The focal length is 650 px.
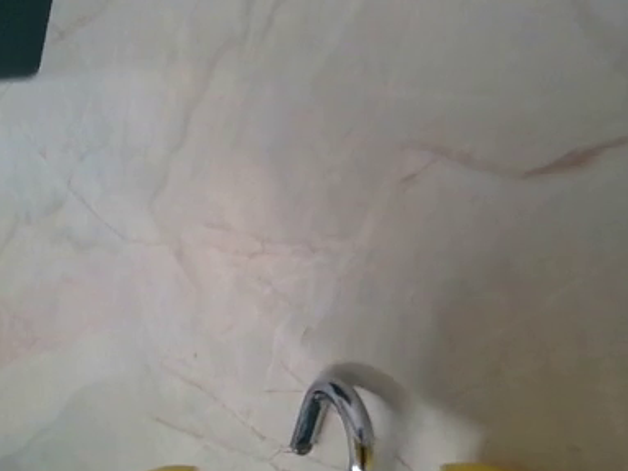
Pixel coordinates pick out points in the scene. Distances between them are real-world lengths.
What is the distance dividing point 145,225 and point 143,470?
0.270ft

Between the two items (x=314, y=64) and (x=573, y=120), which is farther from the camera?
(x=314, y=64)

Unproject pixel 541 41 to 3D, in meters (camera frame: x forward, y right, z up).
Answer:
(0.071, 0.025, 0.021)

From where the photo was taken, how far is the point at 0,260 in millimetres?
235

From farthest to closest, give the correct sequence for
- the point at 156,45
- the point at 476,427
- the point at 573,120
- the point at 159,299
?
the point at 159,299 → the point at 156,45 → the point at 476,427 → the point at 573,120

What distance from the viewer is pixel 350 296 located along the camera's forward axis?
0.338ft

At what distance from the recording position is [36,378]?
0.791ft

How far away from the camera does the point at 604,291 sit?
72mm

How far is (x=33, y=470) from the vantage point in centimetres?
28.3

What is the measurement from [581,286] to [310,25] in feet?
0.17

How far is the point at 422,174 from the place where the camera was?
0.285 feet

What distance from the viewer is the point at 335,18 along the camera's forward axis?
0.09 meters

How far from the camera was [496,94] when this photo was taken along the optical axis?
0.250 ft

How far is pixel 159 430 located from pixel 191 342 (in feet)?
0.13

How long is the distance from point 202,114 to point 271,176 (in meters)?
0.02

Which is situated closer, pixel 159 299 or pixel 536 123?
pixel 536 123

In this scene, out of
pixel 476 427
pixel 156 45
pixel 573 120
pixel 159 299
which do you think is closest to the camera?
pixel 573 120

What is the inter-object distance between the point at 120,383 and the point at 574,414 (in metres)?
0.14

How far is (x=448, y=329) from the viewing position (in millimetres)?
90

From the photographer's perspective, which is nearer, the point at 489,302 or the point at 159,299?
the point at 489,302

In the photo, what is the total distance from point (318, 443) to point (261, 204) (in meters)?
0.05

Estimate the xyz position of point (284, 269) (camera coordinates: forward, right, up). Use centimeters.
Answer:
(11.3, -0.5, -0.6)

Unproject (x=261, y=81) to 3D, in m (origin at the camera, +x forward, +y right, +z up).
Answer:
(0.105, -0.009, 0.025)
